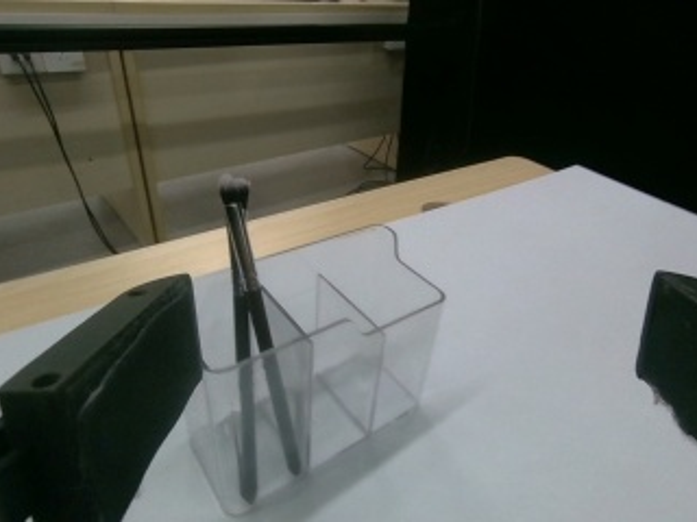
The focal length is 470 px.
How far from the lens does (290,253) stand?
9.63 inches

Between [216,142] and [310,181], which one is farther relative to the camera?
[310,181]

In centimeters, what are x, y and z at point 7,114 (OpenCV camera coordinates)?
(-79.7, -34.5, 113.8)

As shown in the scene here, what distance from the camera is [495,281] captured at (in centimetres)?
40.8

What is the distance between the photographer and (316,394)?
8.45 inches

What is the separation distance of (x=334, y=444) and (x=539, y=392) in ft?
0.477

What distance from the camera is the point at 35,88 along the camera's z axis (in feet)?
3.712

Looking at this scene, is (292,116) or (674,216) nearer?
(674,216)

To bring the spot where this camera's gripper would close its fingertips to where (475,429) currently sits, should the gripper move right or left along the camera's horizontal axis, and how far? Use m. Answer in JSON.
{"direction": "right", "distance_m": 0.061}

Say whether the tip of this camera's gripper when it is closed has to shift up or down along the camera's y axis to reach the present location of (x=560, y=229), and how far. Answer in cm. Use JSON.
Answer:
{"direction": "up", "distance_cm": 4.1}

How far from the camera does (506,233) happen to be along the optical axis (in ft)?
1.576

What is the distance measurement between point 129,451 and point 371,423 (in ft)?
0.678

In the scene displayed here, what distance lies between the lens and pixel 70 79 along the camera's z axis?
118.2 cm

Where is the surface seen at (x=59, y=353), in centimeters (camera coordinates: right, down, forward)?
(-4.0, 1.3, 6.6)

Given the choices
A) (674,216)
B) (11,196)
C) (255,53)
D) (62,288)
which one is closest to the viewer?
(62,288)

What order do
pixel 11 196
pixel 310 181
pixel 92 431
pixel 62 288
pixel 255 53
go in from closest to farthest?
pixel 92 431
pixel 62 288
pixel 11 196
pixel 255 53
pixel 310 181

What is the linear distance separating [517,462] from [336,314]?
13.3cm

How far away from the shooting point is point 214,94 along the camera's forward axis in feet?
4.714

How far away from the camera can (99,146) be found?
4.259 ft

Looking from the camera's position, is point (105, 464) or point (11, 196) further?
point (11, 196)

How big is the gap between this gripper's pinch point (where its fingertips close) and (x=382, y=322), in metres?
0.172

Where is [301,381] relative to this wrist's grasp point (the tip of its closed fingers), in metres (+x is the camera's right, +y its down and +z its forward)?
(-0.035, 0.044, 0.090)

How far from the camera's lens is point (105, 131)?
1.291m

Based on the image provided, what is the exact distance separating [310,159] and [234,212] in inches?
76.35

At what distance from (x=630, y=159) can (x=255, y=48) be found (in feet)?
3.579

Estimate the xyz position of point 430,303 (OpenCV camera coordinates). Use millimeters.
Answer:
(44, 23, 251)

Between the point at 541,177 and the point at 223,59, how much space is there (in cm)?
111.4
